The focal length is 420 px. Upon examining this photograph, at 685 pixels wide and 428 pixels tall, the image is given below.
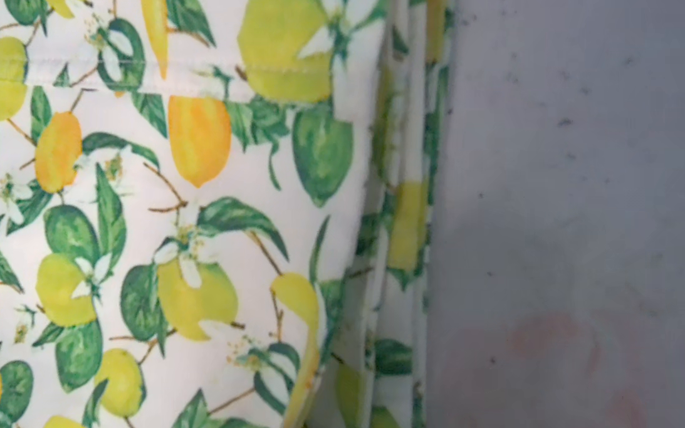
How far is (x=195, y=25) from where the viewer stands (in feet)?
0.320

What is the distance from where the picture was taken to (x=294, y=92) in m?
0.094

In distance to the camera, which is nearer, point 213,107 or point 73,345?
point 213,107

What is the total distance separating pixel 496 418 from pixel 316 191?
0.192ft

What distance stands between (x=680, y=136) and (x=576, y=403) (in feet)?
0.163

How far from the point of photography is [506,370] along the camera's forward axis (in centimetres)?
9.4

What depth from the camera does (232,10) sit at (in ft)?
0.310

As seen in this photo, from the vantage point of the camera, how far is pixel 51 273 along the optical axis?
12.1 cm

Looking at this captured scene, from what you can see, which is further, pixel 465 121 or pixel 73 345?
pixel 73 345

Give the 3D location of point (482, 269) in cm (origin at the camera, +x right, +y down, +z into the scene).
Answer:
(2.8, 1.1, 9.5)

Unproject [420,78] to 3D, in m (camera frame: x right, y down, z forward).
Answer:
(0.015, -0.026, 0.091)

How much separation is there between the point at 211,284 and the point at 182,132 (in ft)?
0.122

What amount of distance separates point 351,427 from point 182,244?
0.192 feet

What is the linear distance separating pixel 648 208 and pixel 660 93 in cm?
1.9

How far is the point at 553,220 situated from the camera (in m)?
0.091

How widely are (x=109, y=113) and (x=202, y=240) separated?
4.3 cm

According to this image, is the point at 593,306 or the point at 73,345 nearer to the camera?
the point at 593,306

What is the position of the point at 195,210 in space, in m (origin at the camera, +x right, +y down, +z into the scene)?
(-0.038, -0.001, 0.105)

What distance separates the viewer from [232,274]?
10.3cm

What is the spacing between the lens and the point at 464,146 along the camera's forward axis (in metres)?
0.095

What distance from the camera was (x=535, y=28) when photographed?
0.297 feet
